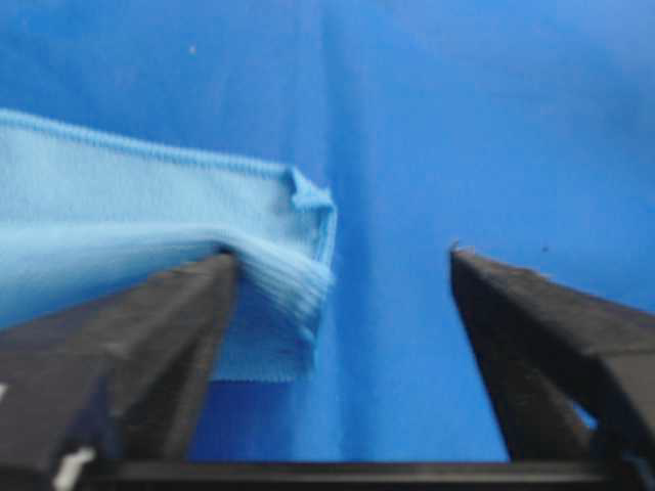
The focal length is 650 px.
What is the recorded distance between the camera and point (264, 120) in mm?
278

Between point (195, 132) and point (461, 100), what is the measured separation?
4.99 inches

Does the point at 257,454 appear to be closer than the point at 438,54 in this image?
Yes

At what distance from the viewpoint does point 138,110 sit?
268 mm

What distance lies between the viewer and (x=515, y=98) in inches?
12.47

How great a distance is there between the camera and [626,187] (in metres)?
0.303

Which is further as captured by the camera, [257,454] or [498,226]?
[498,226]

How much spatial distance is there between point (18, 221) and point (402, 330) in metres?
0.142

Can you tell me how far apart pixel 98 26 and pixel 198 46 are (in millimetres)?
44

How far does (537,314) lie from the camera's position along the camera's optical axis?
0.105 metres

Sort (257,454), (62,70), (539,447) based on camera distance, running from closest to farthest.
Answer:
(539,447) < (257,454) < (62,70)

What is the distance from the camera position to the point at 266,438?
21.2 centimetres

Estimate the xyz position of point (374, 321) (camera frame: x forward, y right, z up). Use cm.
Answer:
(24.1, 2.2, -3.0)

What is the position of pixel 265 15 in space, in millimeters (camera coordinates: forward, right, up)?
(310, -24, 108)

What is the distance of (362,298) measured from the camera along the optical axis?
24.5 centimetres

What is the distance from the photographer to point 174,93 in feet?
0.905

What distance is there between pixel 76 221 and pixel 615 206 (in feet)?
0.757

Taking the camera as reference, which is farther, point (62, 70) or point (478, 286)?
point (62, 70)

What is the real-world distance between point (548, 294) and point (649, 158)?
243mm

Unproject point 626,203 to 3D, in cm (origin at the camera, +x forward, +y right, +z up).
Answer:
(29.8, 14.3, 1.8)

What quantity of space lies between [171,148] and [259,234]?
0.051 metres

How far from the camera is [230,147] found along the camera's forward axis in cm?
26.8

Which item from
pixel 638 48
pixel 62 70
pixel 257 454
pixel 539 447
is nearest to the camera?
pixel 539 447
